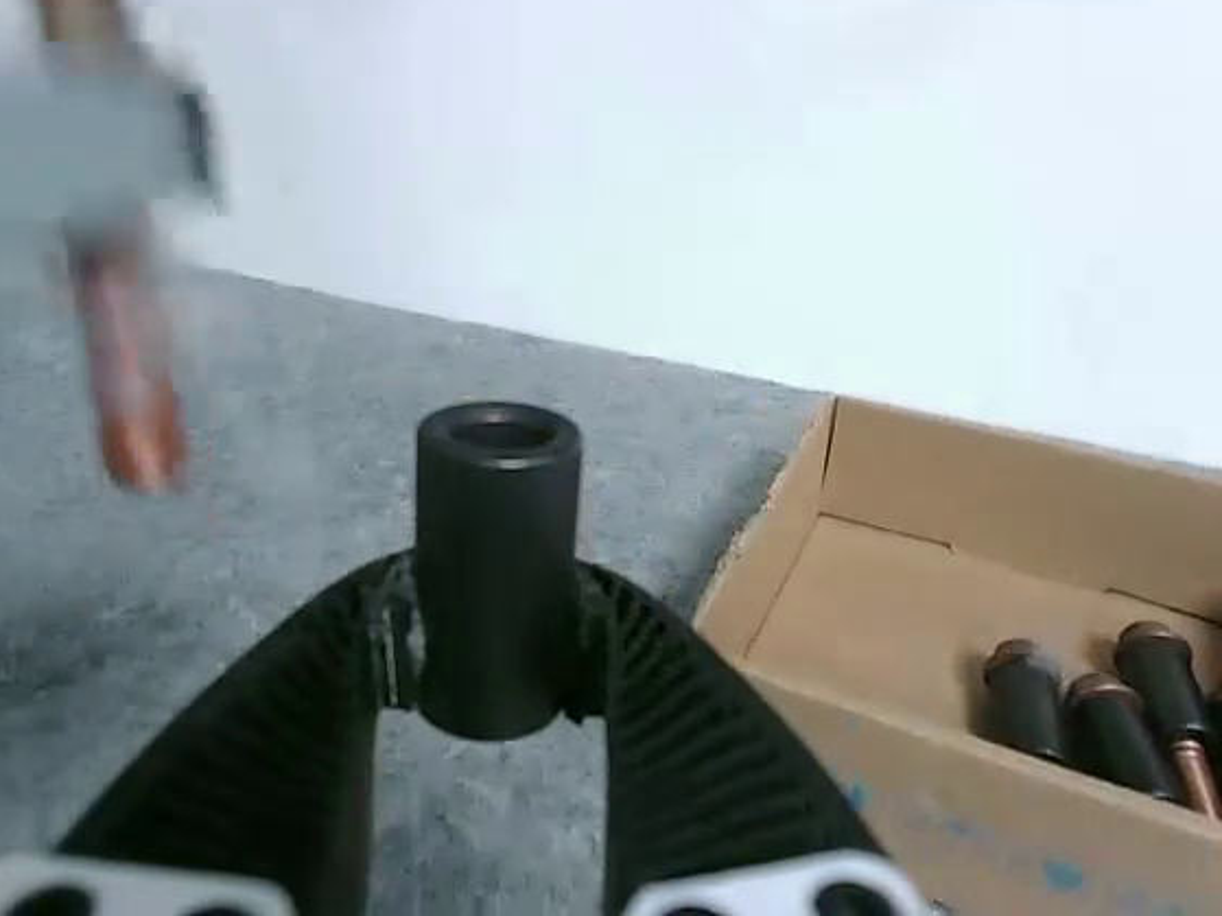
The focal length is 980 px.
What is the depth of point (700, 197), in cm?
45.9
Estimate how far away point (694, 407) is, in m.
0.455
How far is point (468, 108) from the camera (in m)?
0.490
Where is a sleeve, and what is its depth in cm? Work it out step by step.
Pixel: (499, 565)
Edge pixels: (493, 740), (497, 403)
Size in the image = sqrt((497 - 493)**2 + (740 - 403)**2) = 337 px
Physical size ~ 3.8 cm
Depth = focal length * physical size / size in the image = 980 * 3.8 / 337 = 11.1 cm
